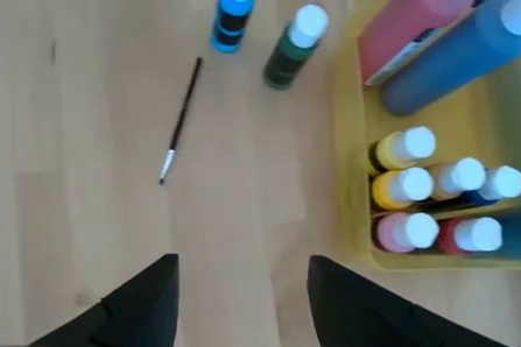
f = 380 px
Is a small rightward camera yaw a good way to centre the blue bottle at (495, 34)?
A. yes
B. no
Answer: A. yes
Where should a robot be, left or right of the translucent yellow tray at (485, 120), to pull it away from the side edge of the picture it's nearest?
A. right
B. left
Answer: B. left
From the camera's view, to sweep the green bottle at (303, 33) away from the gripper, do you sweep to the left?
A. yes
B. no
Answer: B. no
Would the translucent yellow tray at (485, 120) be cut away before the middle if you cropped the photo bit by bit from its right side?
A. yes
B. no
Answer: A. yes
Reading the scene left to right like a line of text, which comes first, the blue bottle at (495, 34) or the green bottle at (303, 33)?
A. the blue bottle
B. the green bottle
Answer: B. the green bottle
